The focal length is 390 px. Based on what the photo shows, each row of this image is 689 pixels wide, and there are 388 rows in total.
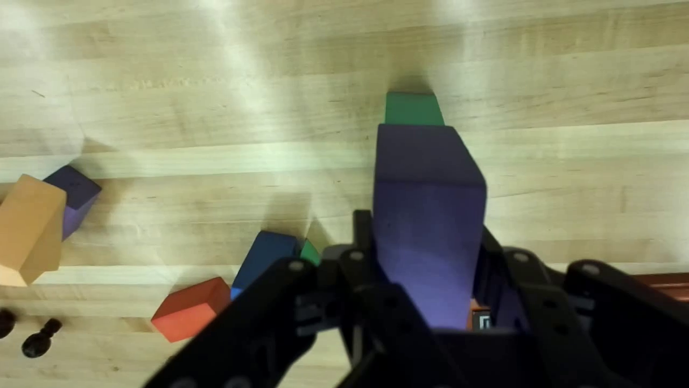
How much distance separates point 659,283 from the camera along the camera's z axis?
13.47 inches

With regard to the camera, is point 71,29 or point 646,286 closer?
point 646,286

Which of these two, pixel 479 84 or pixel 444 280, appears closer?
pixel 444 280

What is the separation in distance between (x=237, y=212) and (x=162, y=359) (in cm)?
26.9

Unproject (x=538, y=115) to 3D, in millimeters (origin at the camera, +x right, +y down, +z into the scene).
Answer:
(142, -58, 290)

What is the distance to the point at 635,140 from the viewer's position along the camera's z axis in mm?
291

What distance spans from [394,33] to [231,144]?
0.158 metres

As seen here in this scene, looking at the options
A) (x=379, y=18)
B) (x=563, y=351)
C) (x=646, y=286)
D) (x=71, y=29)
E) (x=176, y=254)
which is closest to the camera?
(x=563, y=351)

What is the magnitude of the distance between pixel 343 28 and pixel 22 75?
0.868 feet

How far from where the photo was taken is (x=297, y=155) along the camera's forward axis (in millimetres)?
330

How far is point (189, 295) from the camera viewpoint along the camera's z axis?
16.10 inches

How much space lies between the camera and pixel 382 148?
160 mm

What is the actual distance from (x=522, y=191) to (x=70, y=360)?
0.596 m

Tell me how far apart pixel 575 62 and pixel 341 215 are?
0.212 m

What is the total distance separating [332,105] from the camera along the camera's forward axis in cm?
30.5

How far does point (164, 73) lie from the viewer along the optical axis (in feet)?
1.005

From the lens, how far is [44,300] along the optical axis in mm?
468

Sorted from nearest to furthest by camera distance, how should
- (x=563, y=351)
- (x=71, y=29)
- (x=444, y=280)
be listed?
(x=563, y=351)
(x=444, y=280)
(x=71, y=29)

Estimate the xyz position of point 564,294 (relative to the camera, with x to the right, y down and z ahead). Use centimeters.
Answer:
(5.5, 2.5, 9.9)

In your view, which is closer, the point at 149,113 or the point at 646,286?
the point at 646,286

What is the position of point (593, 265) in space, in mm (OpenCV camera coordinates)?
(75, 22, 119)

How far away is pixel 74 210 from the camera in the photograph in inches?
13.34

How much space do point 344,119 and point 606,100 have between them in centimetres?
18.8
